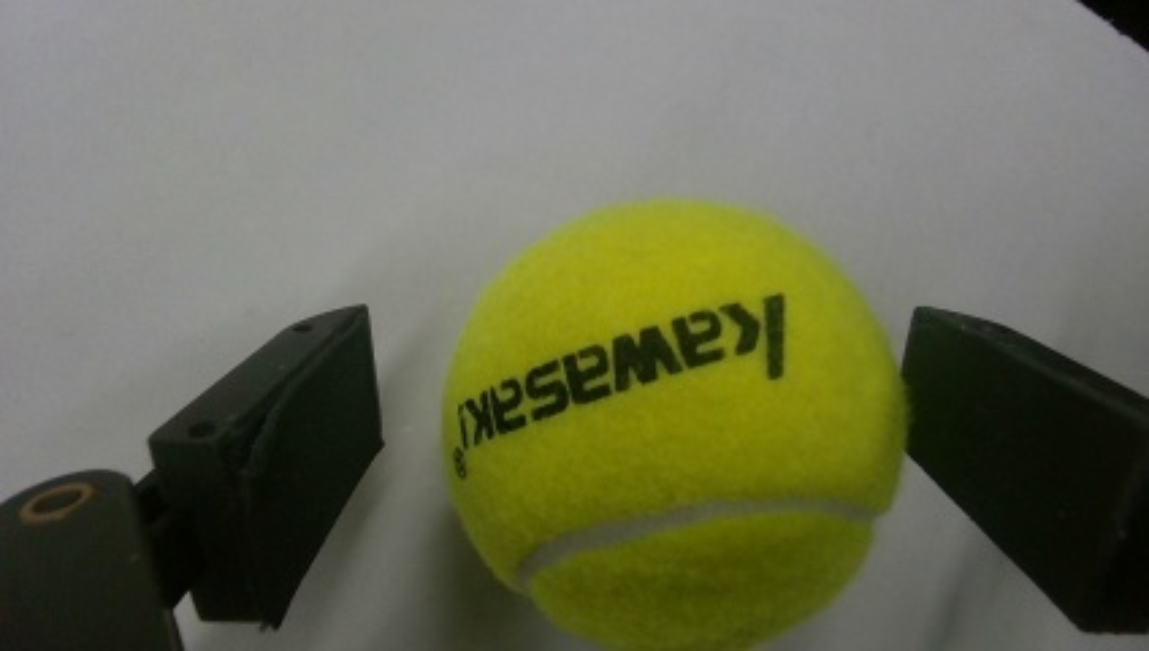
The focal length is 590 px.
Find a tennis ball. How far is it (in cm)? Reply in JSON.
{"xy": [678, 419], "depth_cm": 5.3}
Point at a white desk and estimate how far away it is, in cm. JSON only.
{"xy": [275, 139], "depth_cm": 12.2}
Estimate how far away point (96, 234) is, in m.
0.108
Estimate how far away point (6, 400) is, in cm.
9.8
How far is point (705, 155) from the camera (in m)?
0.150
